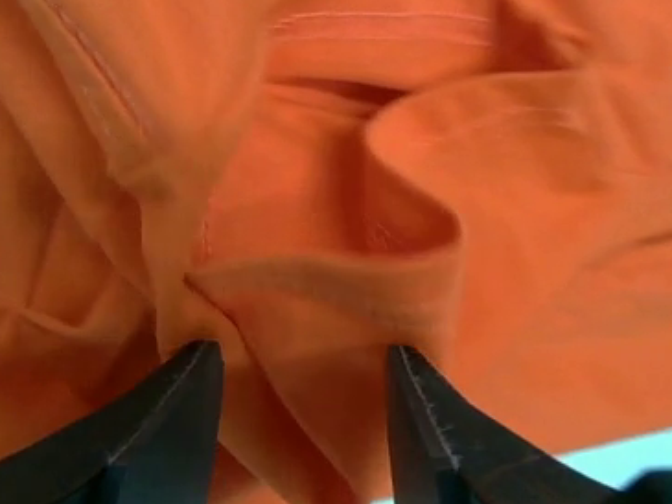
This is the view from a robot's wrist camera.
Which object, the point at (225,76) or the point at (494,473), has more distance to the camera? the point at (225,76)
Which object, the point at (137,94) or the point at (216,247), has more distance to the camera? the point at (216,247)
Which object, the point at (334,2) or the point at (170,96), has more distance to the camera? the point at (334,2)
